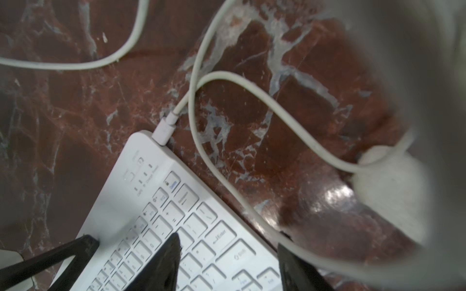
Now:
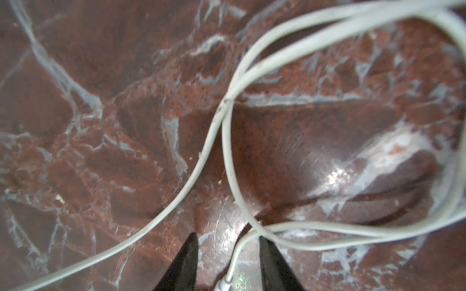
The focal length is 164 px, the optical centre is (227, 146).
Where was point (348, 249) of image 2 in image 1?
[214, 129]
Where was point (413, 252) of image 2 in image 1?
[264, 130]
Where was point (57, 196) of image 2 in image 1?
[15, 80]
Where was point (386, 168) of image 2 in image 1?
[230, 41]
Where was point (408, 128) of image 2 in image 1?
[241, 0]
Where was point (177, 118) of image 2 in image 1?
[88, 3]
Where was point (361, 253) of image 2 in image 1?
[225, 132]
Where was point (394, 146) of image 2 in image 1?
[233, 18]
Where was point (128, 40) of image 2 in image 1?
out of view
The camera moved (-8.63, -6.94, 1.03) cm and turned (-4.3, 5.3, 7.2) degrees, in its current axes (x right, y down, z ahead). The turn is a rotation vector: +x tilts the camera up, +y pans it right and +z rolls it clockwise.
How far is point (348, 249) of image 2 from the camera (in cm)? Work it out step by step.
Same point in image 1: (214, 129)
Lens distortion: small, but non-square pixels can throw off triangulation
Depth by eye ~ 9.0 cm
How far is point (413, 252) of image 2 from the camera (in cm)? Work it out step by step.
Same point in image 1: (264, 130)
Lens distortion: small, but non-square pixels can throw off triangulation
Depth by eye ~ 8.6 cm
